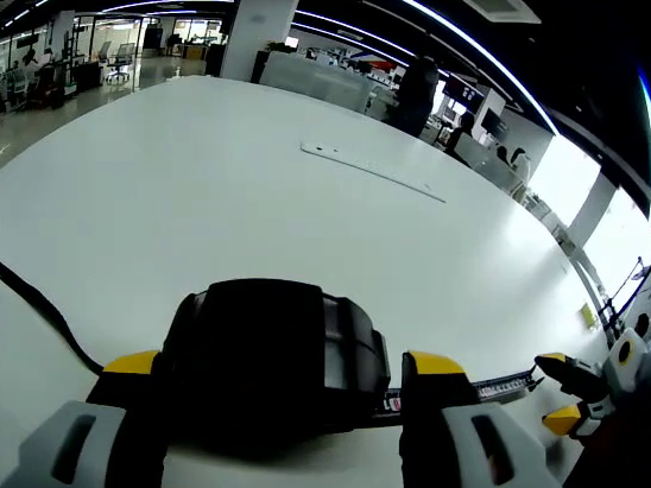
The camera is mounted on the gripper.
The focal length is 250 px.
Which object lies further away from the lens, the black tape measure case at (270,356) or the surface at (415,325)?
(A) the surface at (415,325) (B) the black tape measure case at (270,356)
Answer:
A
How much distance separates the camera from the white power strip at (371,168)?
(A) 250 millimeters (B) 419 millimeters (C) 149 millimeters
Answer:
B
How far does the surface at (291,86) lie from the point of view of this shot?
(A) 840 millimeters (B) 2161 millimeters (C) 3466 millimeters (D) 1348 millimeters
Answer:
A
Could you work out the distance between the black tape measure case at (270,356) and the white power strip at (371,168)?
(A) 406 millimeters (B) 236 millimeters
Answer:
A
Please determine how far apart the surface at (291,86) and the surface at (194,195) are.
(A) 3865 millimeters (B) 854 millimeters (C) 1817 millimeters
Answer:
B
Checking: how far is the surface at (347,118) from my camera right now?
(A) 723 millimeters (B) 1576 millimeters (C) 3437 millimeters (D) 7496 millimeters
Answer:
A
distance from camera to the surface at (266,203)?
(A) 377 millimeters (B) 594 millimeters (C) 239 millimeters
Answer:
C
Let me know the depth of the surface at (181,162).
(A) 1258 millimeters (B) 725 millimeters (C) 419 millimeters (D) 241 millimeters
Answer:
D
